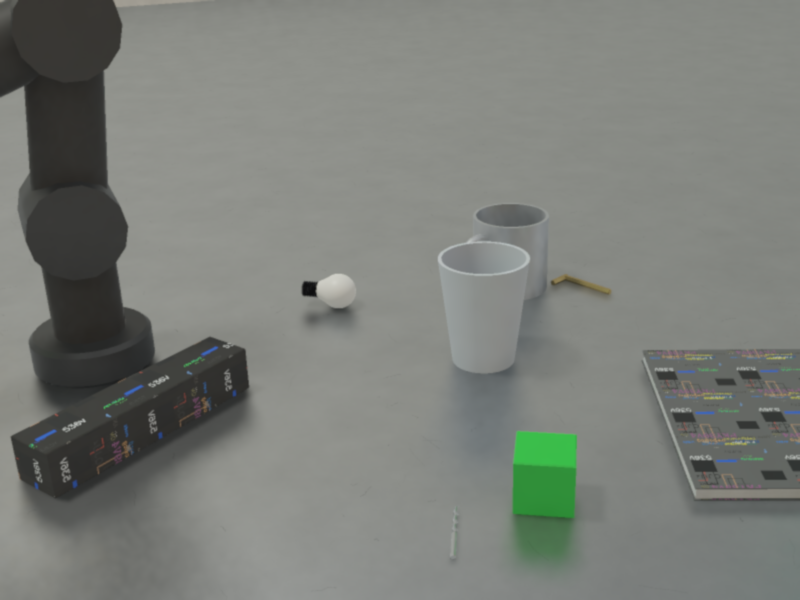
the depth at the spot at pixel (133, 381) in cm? 85.3 cm
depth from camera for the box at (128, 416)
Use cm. 81.1 cm
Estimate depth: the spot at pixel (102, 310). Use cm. 92.9 cm
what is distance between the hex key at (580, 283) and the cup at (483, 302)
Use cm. 24.2 cm
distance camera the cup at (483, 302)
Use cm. 89.4 cm
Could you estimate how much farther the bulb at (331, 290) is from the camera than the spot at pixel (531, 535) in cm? 33.7 cm
